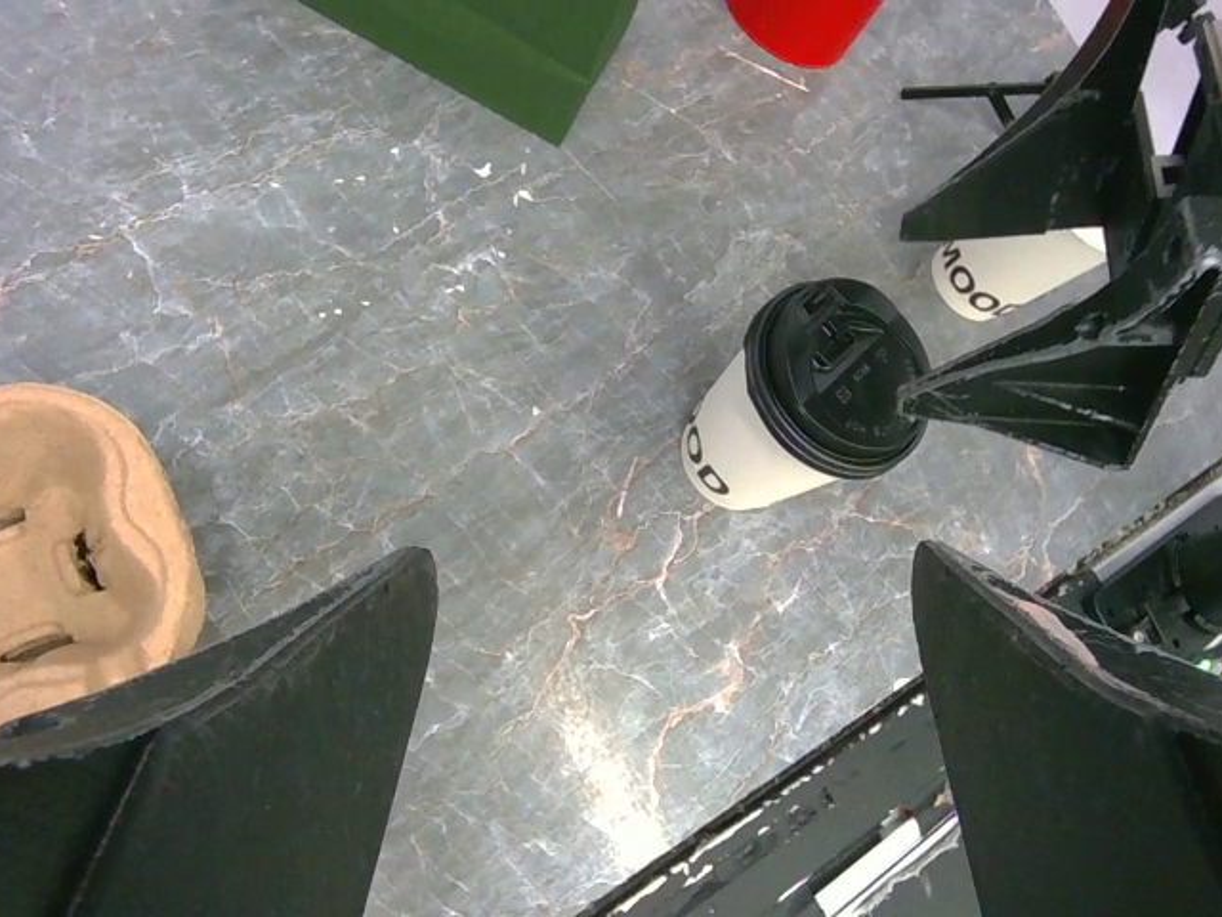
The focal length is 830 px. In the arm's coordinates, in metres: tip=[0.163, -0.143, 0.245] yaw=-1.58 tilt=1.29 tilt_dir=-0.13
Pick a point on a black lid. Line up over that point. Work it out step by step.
Black lid: at (833, 344)
Where the gripper would land: (463, 698)
Gap right in the picture ~ 0.123 m
Gap up in the picture ~ 0.134 m
Picture right, in the arm's axes = (cos(yaw), sin(yaw)) = (cos(-1.58), sin(-1.58)) = (-0.009, -1.000)
Picture up, in the arm's axes = (-sin(yaw), cos(yaw)) = (1.000, -0.009)
Move = gap right * picture right + gap up * picture up = 0.123 * (-0.009, -1.000) + 0.134 * (1.000, -0.009) = (0.133, -0.124) m
Target = tip + move = (0.163, -0.143) + (0.133, -0.124) = (0.296, -0.267) m
Distance to move = sqrt(0.133**2 + (-0.124)**2) = 0.182 m
Lined up before the move (within 0.02 m)? 0.182 >= 0.02, so no
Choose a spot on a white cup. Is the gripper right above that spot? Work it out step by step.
White cup: at (1003, 272)
Where the gripper would land: (463, 698)
Gap right in the picture ~ 0.302 m
Gap up in the picture ~ 0.261 m
Picture right, in the arm's axes = (cos(yaw), sin(yaw)) = (cos(-1.58), sin(-1.58)) = (-0.009, -1.000)
Picture up, in the arm's axes = (-sin(yaw), cos(yaw)) = (1.000, -0.009)
Move = gap right * picture right + gap up * picture up = 0.302 * (-0.009, -1.000) + 0.261 * (1.000, -0.009) = (0.258, -0.304) m
Target = tip + move = (0.163, -0.143) + (0.258, -0.304) = (0.421, -0.447) m
Distance to move = sqrt(0.258**2 + (-0.304)**2) = 0.399 m
Lined up (within 0.02 m)? 0.399 >= 0.02, so no
